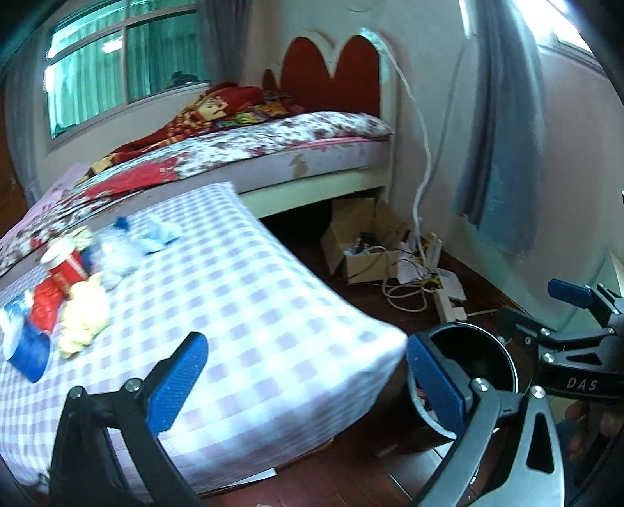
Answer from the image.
Measured from the camera, the surface at x=118, y=200 sits behind the surface at x=151, y=307 by 25.3cm.
Relative to the surface at x=211, y=175, the surface at x=347, y=224 is further back by 42.2cm.
Comparing how far the surface at x=287, y=98 and the surface at x=301, y=324 are from the camera, the nearer is the surface at x=301, y=324.
Seen from the camera, the surface at x=355, y=384 lies at a depth of 16.6cm.
Measured point to point, the surface at x=211, y=175 and the surface at x=301, y=324 are 54.2cm apart.
